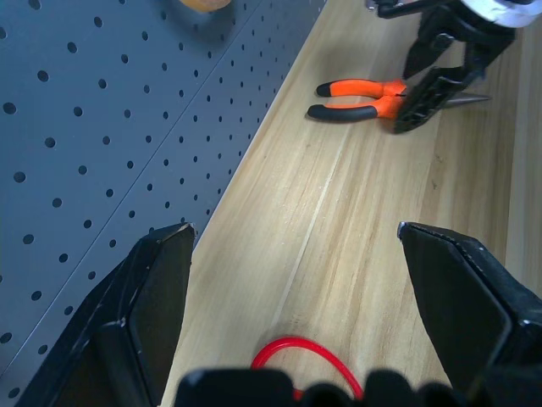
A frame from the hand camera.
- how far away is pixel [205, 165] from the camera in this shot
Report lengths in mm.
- 296 millimeters
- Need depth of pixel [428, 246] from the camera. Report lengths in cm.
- 9 centimeters
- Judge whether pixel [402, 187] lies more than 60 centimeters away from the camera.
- No
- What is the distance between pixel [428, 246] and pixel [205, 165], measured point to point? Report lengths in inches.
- 9 inches
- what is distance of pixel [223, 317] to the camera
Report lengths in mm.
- 264 millimeters
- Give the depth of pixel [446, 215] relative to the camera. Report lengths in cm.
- 26 centimeters
